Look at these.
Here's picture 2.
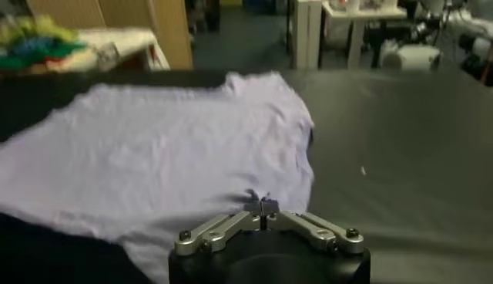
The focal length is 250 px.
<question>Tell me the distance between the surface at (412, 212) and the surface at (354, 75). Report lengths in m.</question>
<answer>0.438 m</answer>
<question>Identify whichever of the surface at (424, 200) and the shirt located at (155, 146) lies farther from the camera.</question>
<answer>the shirt located at (155, 146)</answer>
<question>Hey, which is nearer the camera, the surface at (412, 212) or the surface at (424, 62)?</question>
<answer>the surface at (412, 212)</answer>
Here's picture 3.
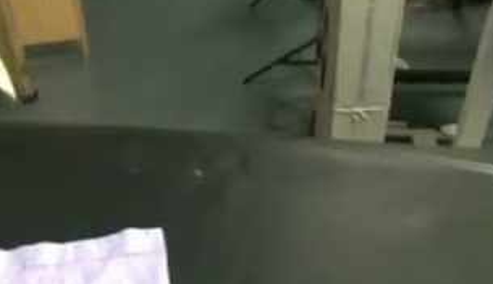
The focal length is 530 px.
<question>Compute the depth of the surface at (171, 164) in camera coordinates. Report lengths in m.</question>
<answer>0.393 m</answer>
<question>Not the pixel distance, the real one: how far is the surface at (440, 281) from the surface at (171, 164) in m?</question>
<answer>0.195 m</answer>
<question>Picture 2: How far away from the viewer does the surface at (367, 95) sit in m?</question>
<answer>0.556 m</answer>
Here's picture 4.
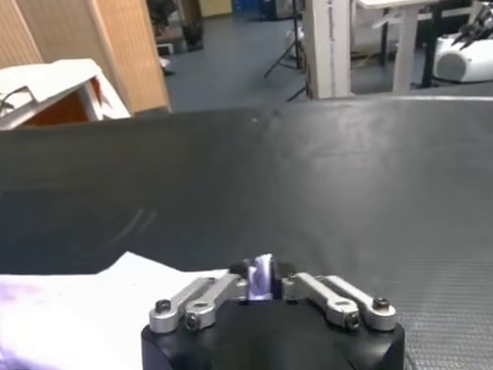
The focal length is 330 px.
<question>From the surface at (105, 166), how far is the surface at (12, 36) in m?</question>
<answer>2.174 m</answer>
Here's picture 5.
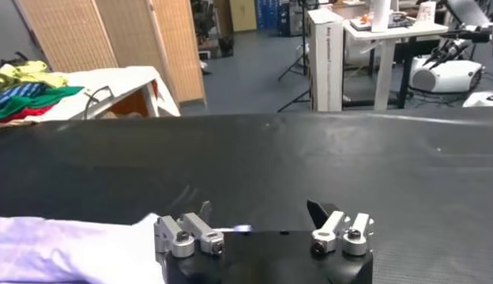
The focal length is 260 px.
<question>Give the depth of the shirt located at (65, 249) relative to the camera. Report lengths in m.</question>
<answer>0.288 m</answer>
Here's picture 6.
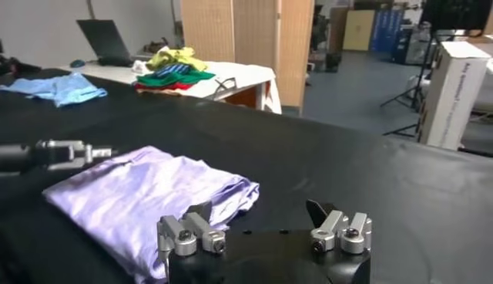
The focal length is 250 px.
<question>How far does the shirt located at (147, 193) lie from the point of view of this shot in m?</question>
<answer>0.354 m</answer>
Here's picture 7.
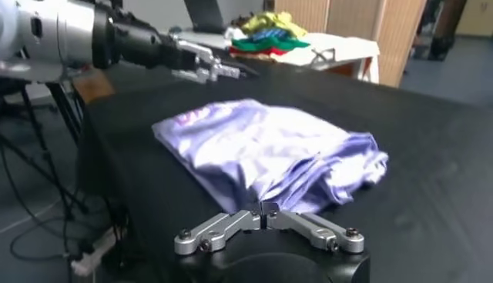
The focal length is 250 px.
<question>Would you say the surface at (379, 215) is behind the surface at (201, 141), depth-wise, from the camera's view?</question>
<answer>nope</answer>
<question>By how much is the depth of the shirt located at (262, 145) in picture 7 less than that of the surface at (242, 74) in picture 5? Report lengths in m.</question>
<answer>3.470 m</answer>
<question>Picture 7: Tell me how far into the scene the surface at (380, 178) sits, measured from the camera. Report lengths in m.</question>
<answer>0.306 m</answer>
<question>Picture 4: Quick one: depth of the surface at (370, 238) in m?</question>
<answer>0.261 m</answer>
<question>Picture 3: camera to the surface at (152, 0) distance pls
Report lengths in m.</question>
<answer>3.349 m</answer>
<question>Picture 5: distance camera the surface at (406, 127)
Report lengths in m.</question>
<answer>0.452 m</answer>
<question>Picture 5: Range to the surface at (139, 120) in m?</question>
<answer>0.642 m</answer>
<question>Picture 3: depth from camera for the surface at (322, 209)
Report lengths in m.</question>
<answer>0.348 m</answer>
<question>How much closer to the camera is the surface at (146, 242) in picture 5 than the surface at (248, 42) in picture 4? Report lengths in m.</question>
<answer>4.213 m</answer>
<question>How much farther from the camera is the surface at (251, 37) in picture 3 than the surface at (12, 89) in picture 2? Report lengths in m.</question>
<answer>2.064 m</answer>
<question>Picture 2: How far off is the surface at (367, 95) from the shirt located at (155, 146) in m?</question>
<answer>0.454 m</answer>
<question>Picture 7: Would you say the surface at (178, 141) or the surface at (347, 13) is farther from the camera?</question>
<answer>the surface at (347, 13)</answer>
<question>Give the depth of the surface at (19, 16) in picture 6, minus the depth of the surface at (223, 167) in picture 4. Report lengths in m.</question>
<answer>2.175 m</answer>
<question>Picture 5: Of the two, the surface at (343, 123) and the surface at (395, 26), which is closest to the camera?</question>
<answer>the surface at (343, 123)</answer>
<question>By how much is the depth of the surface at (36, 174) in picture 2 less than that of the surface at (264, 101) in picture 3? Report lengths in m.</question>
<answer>1.843 m</answer>
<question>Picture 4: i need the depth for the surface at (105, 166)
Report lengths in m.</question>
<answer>0.431 m</answer>
